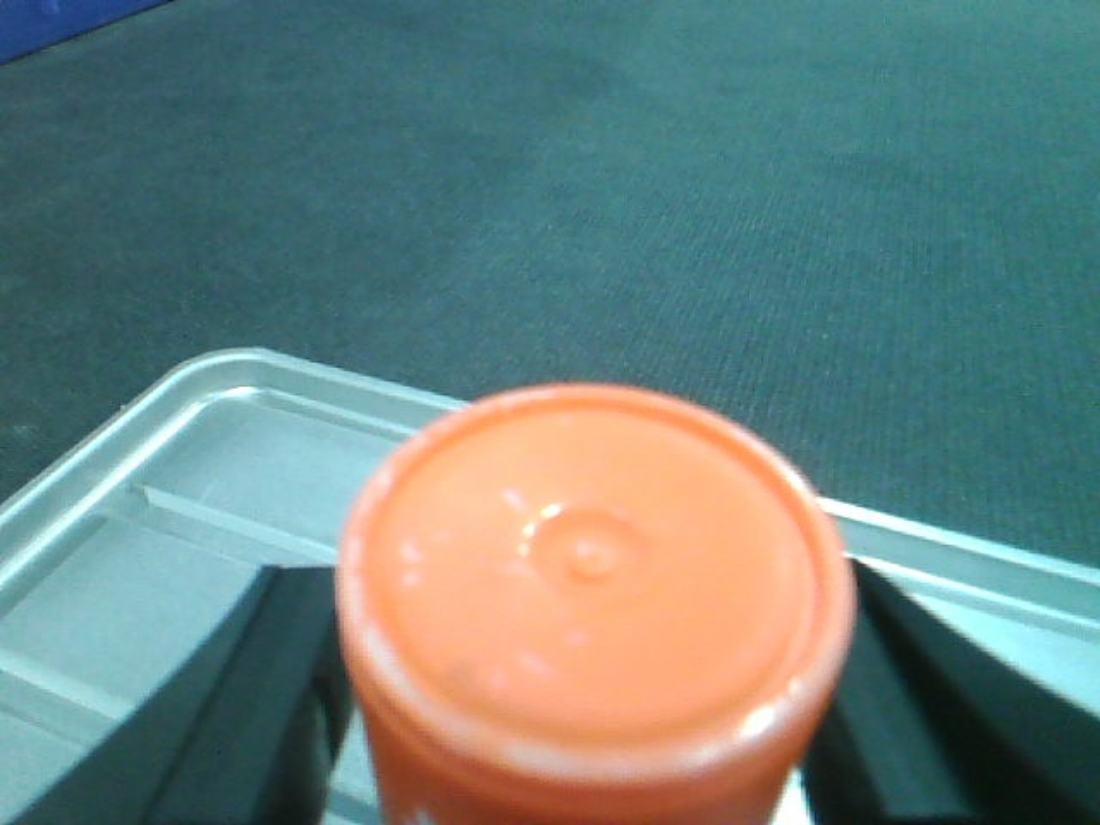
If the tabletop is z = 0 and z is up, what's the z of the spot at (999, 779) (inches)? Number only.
2.8
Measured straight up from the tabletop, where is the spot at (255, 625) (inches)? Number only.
2.5
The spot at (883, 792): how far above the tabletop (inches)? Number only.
2.6
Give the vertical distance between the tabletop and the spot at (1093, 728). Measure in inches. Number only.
2.9
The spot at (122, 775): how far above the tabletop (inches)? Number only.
2.7
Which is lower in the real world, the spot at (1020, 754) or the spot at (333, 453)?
spot at (333, 453)
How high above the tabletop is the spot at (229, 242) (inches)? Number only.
0.0
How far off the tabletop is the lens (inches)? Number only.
5.4
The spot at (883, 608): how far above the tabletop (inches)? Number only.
2.5
